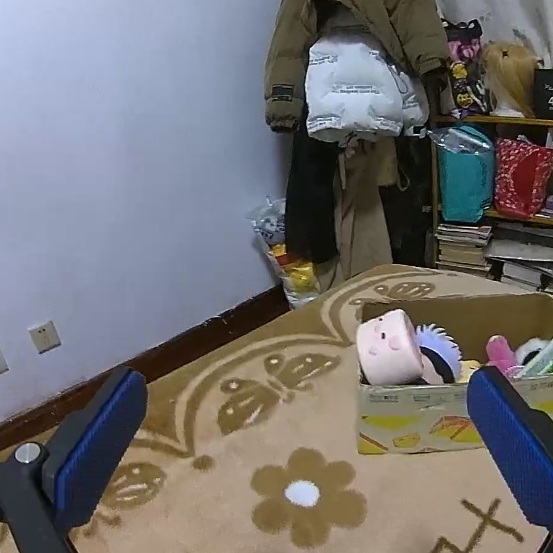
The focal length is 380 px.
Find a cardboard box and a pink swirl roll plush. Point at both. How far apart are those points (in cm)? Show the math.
Cardboard box: at (396, 418), depth ≈ 33.6 cm
Pink swirl roll plush: at (389, 354), depth ≈ 32.9 cm
Gap in the image plane ≈ 6.8 cm
Depth gap = 33.6 - 32.9 = 0.7 cm
Distance = sqrt(gap in the image plane^2 + depth gap^2) = sqrt(6.8^2 + 0.7^2) = 6.8 cm
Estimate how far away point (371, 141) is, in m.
1.285
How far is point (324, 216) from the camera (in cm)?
133.5
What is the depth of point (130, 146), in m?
1.065
